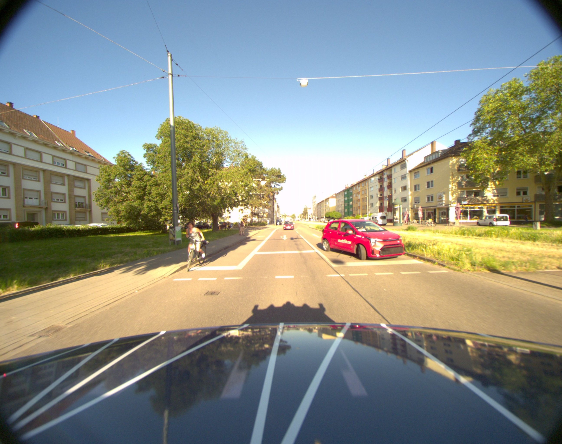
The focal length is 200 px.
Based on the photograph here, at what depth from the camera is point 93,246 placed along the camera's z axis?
13440 millimetres

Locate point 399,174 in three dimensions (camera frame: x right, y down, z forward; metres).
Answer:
(30.00, -12.61, 50.41)

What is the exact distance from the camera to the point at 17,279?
18.3 ft

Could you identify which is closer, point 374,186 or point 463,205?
point 463,205

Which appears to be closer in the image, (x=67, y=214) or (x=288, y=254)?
(x=288, y=254)

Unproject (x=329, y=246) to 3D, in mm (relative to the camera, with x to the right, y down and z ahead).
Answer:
(2202, 1022, 9153)

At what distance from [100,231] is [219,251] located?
22.7m

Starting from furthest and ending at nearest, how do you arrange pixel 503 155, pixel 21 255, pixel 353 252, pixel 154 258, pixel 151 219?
pixel 503 155, pixel 151 219, pixel 21 255, pixel 154 258, pixel 353 252

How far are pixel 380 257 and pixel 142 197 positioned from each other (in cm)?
2570

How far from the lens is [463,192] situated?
35128mm

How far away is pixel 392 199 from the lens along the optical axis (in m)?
56.2

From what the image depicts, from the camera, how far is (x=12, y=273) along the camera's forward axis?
608 centimetres

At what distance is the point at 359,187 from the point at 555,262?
249 ft

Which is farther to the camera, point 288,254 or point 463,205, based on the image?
point 463,205

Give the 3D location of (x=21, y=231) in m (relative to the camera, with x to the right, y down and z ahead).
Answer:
(-21.22, 0.60, 16.08)

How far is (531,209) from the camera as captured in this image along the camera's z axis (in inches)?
1267

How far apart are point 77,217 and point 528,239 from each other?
192 ft

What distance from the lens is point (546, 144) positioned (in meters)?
23.4

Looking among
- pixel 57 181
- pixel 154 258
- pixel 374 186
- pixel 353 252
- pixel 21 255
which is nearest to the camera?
pixel 353 252

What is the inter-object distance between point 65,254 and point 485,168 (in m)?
46.0

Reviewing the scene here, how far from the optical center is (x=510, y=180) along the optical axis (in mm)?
32894

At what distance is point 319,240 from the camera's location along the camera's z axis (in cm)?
1480

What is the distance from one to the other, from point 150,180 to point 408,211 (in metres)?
51.4
